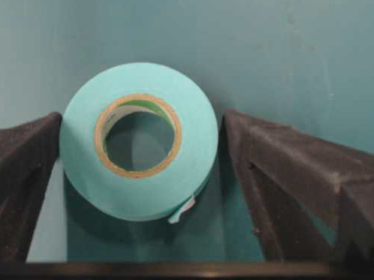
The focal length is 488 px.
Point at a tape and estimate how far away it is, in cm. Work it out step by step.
Location: (80, 146)
Edges: (138, 63), (138, 222)
Apparent size = 222 - 63 = 159 px
Physical size ≈ 5.4 cm
Depth = focal length · physical size / apparent size = 488 · 5.4 / 159 = 16.6 cm
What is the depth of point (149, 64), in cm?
17.0
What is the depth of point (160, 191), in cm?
15.5
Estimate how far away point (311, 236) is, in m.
0.119
